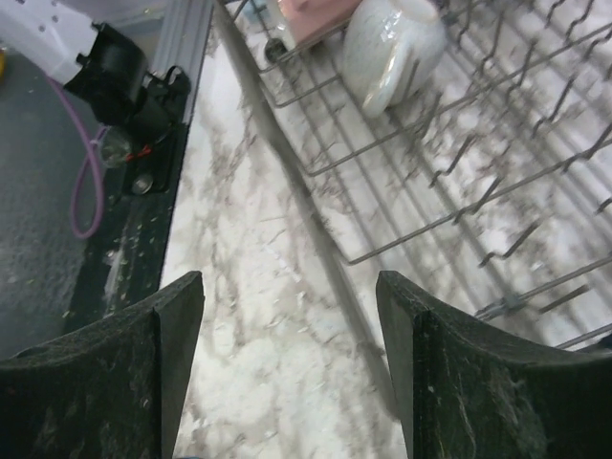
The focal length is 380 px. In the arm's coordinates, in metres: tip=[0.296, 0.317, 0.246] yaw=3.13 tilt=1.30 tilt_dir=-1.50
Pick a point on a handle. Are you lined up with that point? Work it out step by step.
Handle: at (381, 91)
Spot straight below the gripper: (364, 344)
Gap right in the image ≈ 0.043 m
Gap up in the image ≈ 0.210 m
Image right, in the arm's axes = (cos(yaw), sin(yaw)) = (cos(3.13), sin(3.13)) = (-1.000, 0.012)
Image up, in the arm's axes = (-sin(yaw), cos(yaw)) = (-0.012, -1.000)
Move = gap right · image right + gap up · image up = 0.043 · (-1.000, 0.012) + 0.210 · (-0.012, -1.000) = (-0.046, -0.209) m
New position = tip + move = (0.296, 0.317) + (-0.046, -0.209) = (0.250, 0.108) m
Distance to move = √((-0.046)² + (-0.209)²) = 0.214 m
Lined up (within 0.02 m)? 0.214 ≥ 0.02, so no
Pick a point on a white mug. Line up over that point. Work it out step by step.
White mug: at (392, 33)
Spot straight below the gripper: (364, 344)
Gap right in the image ≈ 0.058 m
Gap up in the image ≈ 0.246 m
Image right, in the arm's axes = (cos(yaw), sin(yaw)) = (cos(3.13), sin(3.13)) = (-1.000, 0.012)
Image up, in the arm's axes = (-sin(yaw), cos(yaw)) = (-0.012, -1.000)
Move = gap right · image right + gap up · image up = 0.058 · (-1.000, 0.012) + 0.246 · (-0.012, -1.000) = (-0.061, -0.245) m
New position = tip + move = (0.296, 0.317) + (-0.061, -0.245) = (0.235, 0.072) m
Distance to move = √((-0.061)² + (-0.245)²) = 0.252 m
Lined up before the move (within 0.02 m)? 0.252 ≥ 0.02, so no
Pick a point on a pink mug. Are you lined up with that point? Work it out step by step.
Pink mug: at (302, 21)
Spot straight below the gripper: (364, 344)
Gap right in the image ≈ -0.030 m
Gap up in the image ≈ 0.322 m
Image right, in the arm's axes = (cos(yaw), sin(yaw)) = (cos(3.13), sin(3.13)) = (-1.000, 0.012)
Image up, in the arm's axes = (-sin(yaw), cos(yaw)) = (-0.012, -1.000)
Move = gap right · image right + gap up · image up = -0.030 · (-1.000, 0.012) + 0.322 · (-0.012, -1.000) = (0.026, -0.322) m
New position = tip + move = (0.296, 0.317) + (0.026, -0.322) = (0.322, -0.005) m
Distance to move = √(0.026² + (-0.322)²) = 0.323 m
Lined up (within 0.02 m)? 0.323 ≥ 0.02, so no
